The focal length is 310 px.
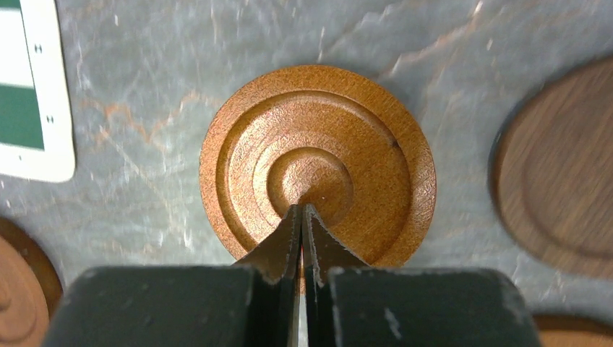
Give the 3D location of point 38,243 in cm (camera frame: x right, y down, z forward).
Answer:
(-17.7, 4.5, 20.5)

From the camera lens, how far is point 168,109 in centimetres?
15.8

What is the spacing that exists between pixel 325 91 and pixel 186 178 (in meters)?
0.089

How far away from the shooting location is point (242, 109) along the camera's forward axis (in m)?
0.137

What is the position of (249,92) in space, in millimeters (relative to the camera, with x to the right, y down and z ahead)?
(-24, -35, 134)

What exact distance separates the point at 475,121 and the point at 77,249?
0.784 ft

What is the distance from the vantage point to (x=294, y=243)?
95 millimetres

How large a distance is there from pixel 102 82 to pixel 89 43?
0.063 ft

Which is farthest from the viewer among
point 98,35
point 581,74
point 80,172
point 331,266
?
point 80,172

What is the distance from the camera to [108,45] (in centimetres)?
15.6

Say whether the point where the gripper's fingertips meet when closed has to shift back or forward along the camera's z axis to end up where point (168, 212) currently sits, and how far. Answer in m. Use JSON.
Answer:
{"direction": "forward", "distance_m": 0.026}

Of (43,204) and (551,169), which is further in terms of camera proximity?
(43,204)

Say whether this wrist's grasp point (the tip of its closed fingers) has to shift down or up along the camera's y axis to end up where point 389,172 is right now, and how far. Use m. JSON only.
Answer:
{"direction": "up", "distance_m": 0.018}

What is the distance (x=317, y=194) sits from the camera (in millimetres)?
144

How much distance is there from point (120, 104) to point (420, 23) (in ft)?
0.494

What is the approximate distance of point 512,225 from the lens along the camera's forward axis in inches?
5.13

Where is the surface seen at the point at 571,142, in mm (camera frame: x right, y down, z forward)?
(102, -13, 119)

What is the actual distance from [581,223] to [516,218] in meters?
0.024

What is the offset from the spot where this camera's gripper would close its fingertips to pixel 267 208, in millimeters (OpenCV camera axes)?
(-17, -1, 1)

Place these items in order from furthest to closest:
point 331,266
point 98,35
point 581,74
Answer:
1. point 98,35
2. point 581,74
3. point 331,266

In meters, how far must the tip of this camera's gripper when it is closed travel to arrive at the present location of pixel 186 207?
0.068

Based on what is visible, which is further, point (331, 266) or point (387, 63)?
point (387, 63)

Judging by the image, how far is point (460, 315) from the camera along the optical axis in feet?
0.101

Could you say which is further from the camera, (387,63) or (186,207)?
(186,207)

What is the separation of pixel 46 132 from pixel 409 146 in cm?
19.9

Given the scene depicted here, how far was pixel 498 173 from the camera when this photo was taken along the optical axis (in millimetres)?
128

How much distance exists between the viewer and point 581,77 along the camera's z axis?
112mm
